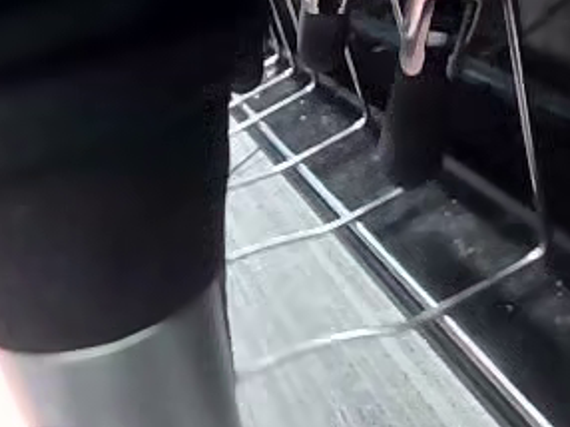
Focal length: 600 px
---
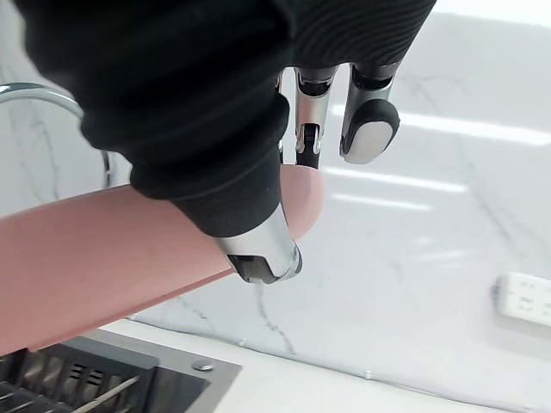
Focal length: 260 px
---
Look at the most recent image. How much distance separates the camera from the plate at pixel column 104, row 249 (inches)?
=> 3.4
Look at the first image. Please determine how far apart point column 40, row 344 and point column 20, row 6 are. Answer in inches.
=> 1.4
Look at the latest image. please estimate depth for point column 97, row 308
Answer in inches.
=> 3.5
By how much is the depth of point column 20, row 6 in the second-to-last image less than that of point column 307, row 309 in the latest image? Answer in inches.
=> 16.9
